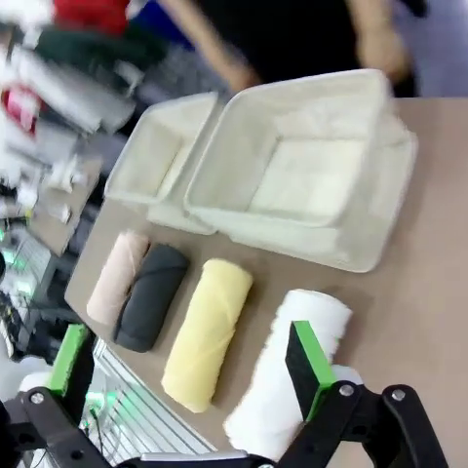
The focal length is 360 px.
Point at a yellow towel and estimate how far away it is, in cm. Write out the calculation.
Pixel: (207, 331)
Edges: (181, 404), (229, 263)
Size in the image = √((229 − 181)² + (404 − 263)²) = 149 px
Actual size ≈ 21.7 cm
Depth = focal length × actual size / size in the image = 360 × 21.7 / 149 = 52.4 cm
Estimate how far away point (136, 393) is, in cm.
86.4
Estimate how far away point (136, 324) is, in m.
0.62
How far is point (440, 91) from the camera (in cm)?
119.0
